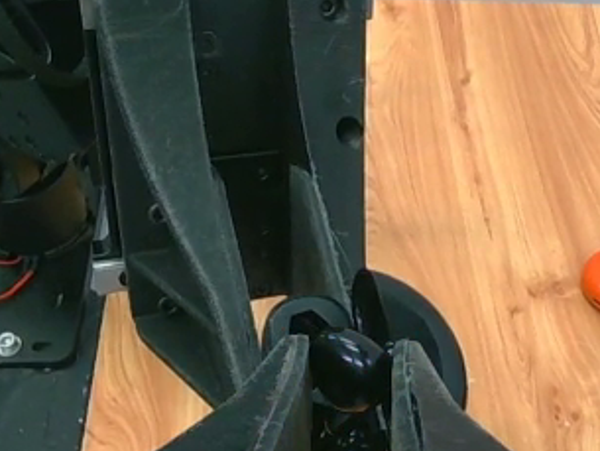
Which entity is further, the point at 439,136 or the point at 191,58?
the point at 439,136

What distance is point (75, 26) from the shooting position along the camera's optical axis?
0.311 meters

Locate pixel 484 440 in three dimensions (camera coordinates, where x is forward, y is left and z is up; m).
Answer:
(0.092, -0.023, -0.027)

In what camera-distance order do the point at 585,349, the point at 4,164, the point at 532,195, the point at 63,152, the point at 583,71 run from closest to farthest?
the point at 63,152
the point at 4,164
the point at 585,349
the point at 532,195
the point at 583,71

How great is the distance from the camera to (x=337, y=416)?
0.149m

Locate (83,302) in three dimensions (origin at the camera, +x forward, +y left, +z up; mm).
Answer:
(476, 129, -47)

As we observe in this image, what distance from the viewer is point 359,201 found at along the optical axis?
198mm

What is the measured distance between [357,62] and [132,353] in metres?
0.304

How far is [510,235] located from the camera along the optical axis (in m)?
0.520

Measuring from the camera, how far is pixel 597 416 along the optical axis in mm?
432

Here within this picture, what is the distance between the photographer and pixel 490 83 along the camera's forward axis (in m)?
0.622

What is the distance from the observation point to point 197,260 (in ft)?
0.606

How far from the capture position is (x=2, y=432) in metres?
0.426

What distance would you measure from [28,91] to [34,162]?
0.266 feet

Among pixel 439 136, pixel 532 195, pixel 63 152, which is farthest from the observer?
pixel 439 136

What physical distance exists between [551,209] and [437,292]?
11.6 cm

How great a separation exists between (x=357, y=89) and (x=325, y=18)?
0.020 meters

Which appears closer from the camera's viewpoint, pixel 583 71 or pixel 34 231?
pixel 34 231

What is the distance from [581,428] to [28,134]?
33.2 cm

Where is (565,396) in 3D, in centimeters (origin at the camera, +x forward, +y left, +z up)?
(44.0, -15.9, -10.2)

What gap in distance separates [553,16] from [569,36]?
1.14 inches

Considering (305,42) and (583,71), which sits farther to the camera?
(583,71)

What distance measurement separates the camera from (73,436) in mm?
427
